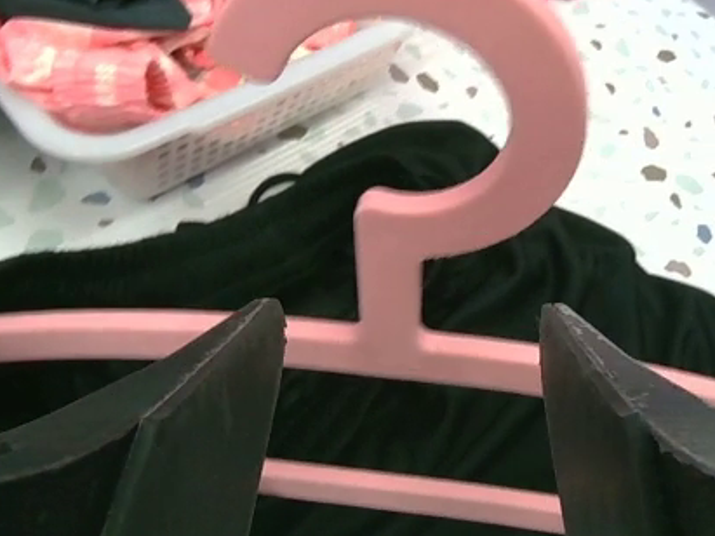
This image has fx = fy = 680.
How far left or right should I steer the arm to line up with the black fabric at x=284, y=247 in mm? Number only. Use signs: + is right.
-78
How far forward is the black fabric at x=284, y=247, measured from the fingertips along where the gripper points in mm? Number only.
146
